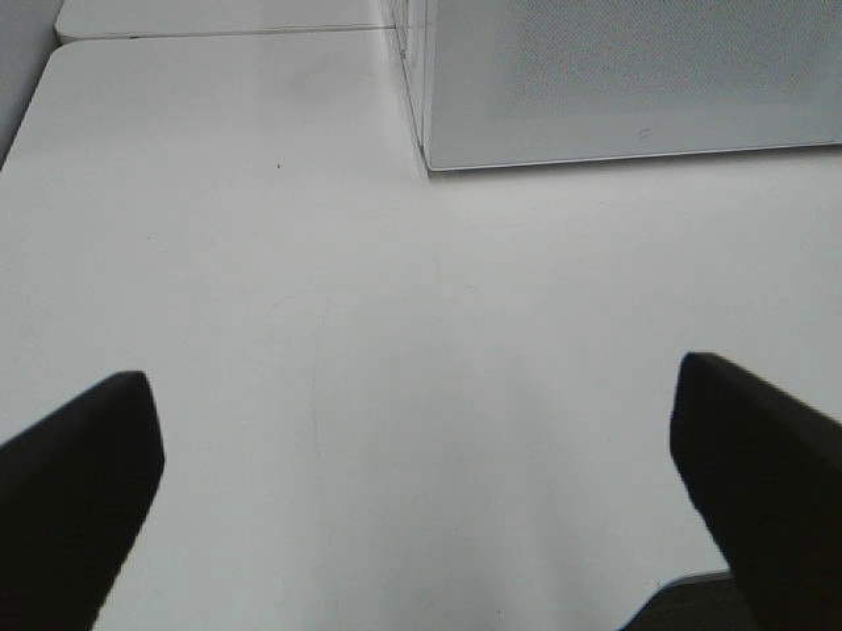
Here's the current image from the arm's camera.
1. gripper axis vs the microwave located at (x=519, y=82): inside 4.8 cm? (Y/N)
N
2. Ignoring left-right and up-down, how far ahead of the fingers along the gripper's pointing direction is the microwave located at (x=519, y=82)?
~15.2 in
